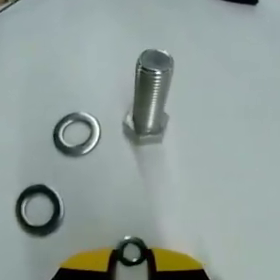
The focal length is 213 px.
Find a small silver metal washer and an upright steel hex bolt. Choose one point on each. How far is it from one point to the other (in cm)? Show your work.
Small silver metal washer: pixel (132, 243), depth ≈ 12.5 cm
Upright steel hex bolt: pixel (148, 98), depth ≈ 11.3 cm
Gap in the image plane ≈ 8.7 cm
Depth gap = 12.5 − 11.3 = 1.2 cm
Total distance = √(gap in the image plane² + depth gap²) = √(8.7² + 1.2²) = 8.8 cm
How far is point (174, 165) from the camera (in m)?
0.145
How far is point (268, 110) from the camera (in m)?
0.166
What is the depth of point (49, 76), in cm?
18.1
